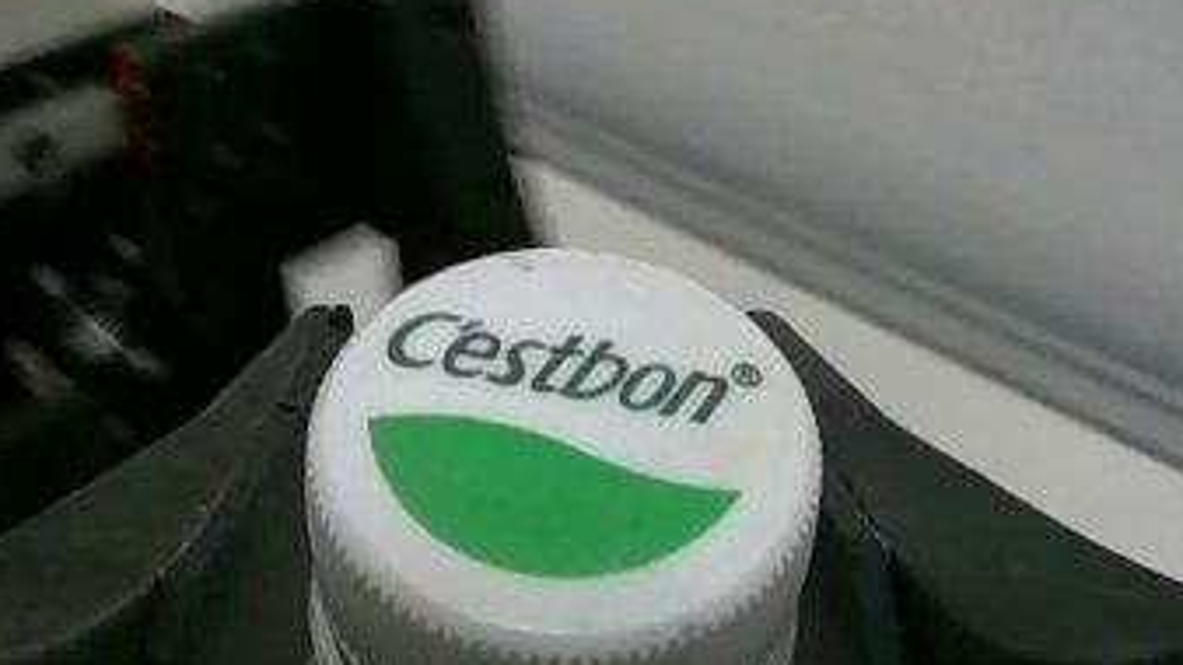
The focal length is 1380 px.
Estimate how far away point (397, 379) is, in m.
0.097
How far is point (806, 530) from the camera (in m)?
0.089
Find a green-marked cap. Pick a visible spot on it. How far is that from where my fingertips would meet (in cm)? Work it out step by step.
Where the fingertips would meet: pixel (541, 340), depth ≈ 14.9 cm
Green-marked cap: pixel (561, 453), depth ≈ 9.1 cm
Ahead = object depth - fingertip depth = 9.1 - 14.9 = -5.8 cm
Right of the fingertips ≈ 0.2 cm
Down from the fingertips ≈ -0.1 cm
Total distance = √(ahead² + right² + down²) = √((-5.8)² + 0.2² + (-0.1)²) = 5.8 cm
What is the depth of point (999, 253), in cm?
79.3
